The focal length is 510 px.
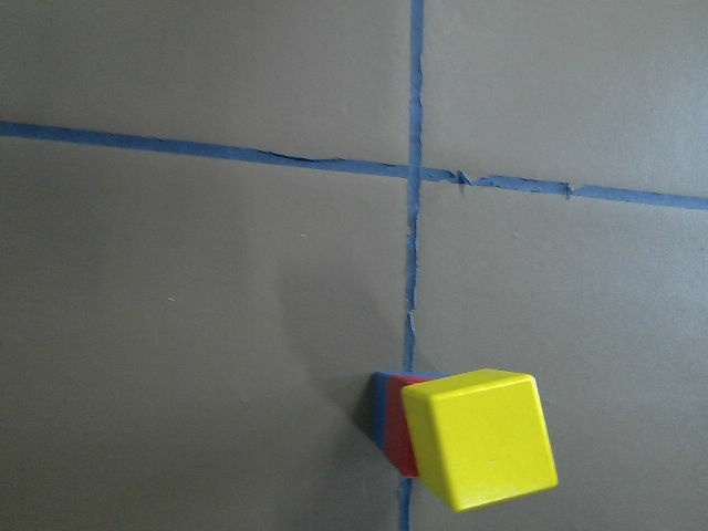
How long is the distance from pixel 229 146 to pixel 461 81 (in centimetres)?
18.5

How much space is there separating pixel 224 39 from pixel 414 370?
27.6 centimetres

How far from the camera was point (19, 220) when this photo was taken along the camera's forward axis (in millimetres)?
335

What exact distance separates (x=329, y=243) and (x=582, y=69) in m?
0.255

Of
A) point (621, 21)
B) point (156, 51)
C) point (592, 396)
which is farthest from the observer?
point (621, 21)

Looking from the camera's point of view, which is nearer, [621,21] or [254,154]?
[254,154]

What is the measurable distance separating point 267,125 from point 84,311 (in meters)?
0.177

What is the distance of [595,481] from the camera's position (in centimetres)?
38.0

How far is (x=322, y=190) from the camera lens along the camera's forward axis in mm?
372

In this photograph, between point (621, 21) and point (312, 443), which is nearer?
point (312, 443)

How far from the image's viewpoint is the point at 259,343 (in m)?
0.352

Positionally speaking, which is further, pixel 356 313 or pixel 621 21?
pixel 621 21

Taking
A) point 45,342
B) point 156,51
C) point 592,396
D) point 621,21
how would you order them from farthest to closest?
1. point 621,21
2. point 592,396
3. point 156,51
4. point 45,342

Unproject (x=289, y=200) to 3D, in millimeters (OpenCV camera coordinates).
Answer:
(-47, -48, 367)

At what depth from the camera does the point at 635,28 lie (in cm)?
43.2

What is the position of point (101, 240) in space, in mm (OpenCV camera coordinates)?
(-169, -19, 343)

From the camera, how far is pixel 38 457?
321 millimetres

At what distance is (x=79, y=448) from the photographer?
12.84 inches

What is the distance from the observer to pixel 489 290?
38.4 cm

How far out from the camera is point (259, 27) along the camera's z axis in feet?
1.241

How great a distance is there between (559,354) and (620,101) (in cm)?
21.5

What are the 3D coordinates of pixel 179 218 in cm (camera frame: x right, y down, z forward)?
(-12.0, -3.4, 35.3)

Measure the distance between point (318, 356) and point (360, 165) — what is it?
0.142m
